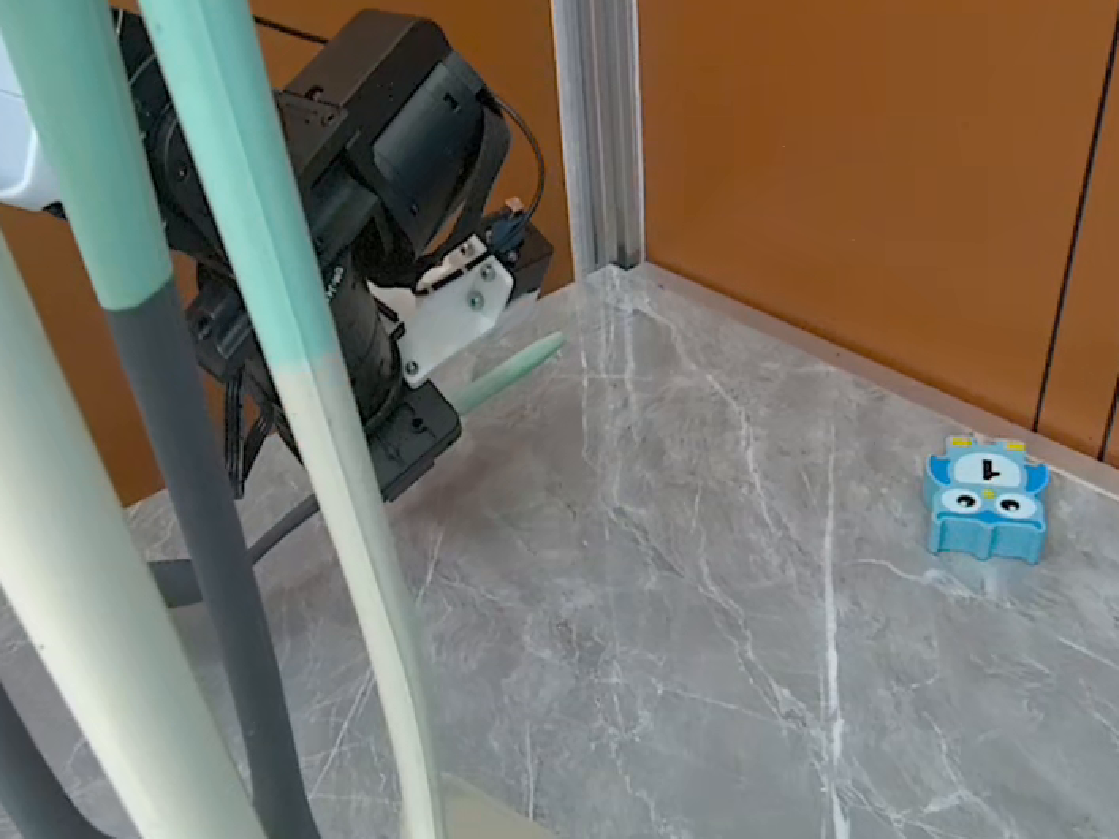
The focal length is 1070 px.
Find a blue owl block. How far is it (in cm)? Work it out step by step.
Pixel: (982, 483)
Opposite edges: (928, 497), (1042, 500)
Size in pixels = √((1042 - 928)² + (500 - 497)²) = 114 px
Actual size ≈ 5.1 cm
Depth = focal length · actual size / size in pixels = 1070 · 5.1 / 114 = 47.9 cm
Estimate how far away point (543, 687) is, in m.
0.487
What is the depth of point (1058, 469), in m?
0.542
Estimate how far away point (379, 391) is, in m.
0.448
